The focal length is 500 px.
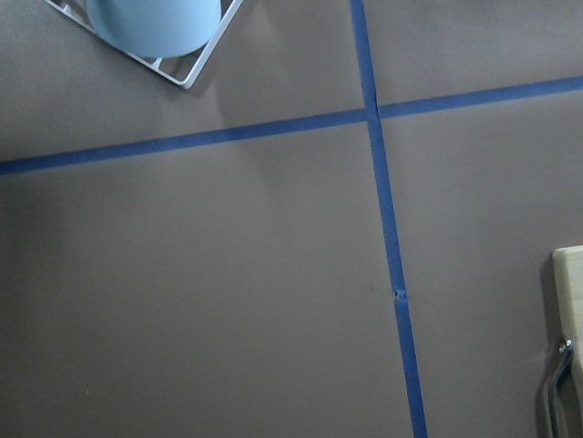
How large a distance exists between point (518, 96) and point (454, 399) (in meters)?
0.220

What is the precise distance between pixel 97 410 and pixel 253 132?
230 millimetres

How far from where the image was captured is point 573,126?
14.31 inches

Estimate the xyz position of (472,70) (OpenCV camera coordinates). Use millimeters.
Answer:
(130, -107, 365)

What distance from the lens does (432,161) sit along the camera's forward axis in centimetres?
36.4

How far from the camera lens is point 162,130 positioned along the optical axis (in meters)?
0.365

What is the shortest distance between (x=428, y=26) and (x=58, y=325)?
1.125ft

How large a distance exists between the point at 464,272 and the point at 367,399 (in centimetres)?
11.3

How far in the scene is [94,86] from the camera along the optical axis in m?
0.366

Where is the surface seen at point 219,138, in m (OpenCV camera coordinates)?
(-0.052, -0.058, 0.365)

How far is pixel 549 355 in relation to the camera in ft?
1.175

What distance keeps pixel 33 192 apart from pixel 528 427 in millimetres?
392

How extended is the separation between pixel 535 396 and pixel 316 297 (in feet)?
0.553

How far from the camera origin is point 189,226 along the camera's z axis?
0.363 m

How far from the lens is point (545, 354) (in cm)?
35.8

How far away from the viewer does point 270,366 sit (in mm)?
360

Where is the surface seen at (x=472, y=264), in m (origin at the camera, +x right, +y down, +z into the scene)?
(0.129, 0.032, 0.361)

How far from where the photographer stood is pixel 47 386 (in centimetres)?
35.9
